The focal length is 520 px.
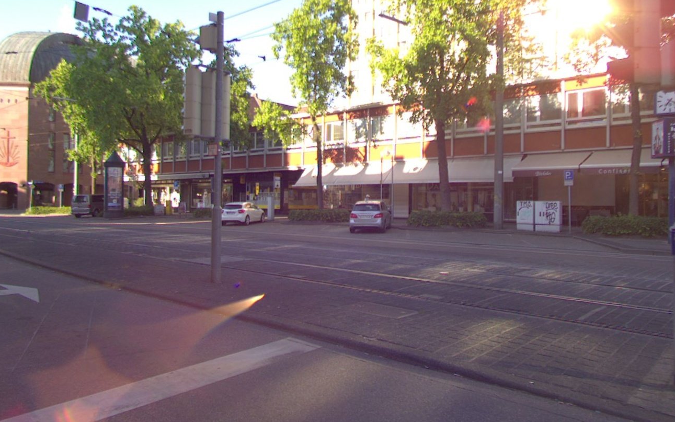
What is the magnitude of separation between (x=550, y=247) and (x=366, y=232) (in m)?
8.43

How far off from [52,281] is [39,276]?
2.74 ft

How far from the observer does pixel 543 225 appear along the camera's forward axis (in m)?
24.3

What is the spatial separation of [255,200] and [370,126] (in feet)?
54.1

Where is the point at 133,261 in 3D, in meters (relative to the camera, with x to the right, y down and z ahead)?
(-4.89, 1.17, 12.67)

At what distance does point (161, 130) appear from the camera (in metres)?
46.8

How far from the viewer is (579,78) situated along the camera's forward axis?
26616mm

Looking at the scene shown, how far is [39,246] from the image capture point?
1713 cm

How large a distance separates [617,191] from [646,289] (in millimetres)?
21533

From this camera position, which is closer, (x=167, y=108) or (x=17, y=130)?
(x=167, y=108)

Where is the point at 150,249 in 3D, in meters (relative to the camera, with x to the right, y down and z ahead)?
(-5.73, 1.13, 16.21)

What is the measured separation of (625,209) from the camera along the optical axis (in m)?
26.5

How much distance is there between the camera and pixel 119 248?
1634 cm

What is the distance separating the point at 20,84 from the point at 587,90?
69564mm

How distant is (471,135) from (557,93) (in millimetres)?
5510

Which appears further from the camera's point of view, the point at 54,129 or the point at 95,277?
the point at 54,129

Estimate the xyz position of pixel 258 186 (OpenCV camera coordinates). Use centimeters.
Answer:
(-716, -215, 4760)

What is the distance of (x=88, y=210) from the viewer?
144ft

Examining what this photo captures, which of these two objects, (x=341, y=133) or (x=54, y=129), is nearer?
(x=341, y=133)

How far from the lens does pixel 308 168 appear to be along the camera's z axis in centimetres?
4088

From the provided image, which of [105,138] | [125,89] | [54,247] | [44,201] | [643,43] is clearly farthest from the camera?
[44,201]

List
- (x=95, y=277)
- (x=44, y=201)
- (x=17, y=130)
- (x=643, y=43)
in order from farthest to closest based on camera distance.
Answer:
(x=44, y=201) → (x=17, y=130) → (x=95, y=277) → (x=643, y=43)

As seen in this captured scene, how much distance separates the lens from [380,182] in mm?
32576
